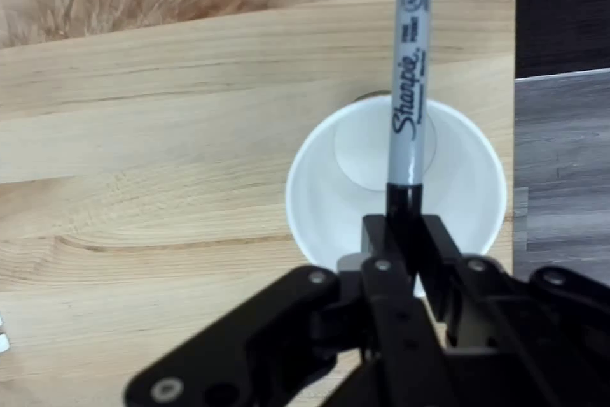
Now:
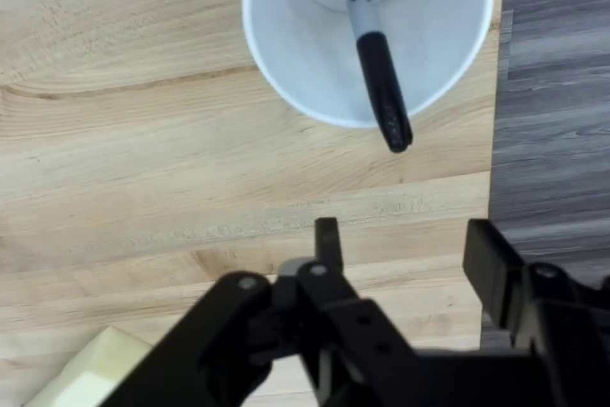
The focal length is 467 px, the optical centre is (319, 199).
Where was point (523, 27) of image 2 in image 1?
[539, 203]
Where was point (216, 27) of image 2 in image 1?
[256, 201]
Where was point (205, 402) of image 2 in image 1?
on the gripper
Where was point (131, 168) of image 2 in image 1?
[155, 321]
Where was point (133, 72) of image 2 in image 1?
[176, 233]
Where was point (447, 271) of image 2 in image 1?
out of view
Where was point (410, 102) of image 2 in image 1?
moved
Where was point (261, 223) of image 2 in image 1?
hidden
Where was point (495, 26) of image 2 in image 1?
[508, 218]
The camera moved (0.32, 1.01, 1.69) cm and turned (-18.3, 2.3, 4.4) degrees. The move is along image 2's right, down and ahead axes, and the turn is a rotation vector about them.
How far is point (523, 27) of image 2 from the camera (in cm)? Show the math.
Same point in image 1: (539, 203)
Lens distortion: small
With the camera's turn undone = (539, 203) rotated by (18.3, -2.3, -4.4) degrees = (522, 33)
Parallax in y = 33 - 27 = 6 px, too small to triangulate
Depth by eye ≈ 112.9 cm
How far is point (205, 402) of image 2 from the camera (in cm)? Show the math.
Same point in image 1: it moves with the camera, so can't triangulate
Depth by eye ≈ 8.2 cm
